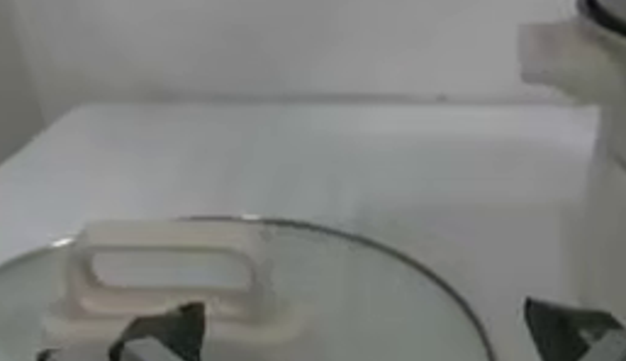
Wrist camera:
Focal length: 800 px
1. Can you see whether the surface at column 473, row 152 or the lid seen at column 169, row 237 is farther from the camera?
The surface at column 473, row 152.
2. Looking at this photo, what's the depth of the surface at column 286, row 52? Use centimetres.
70.9 cm.
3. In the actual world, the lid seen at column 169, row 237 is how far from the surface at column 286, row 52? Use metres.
0.401 m.
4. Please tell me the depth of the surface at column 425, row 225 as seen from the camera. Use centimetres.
49.1 cm.
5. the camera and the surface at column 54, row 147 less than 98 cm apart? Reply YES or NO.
YES.
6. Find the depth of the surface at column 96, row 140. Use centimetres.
64.6 cm.
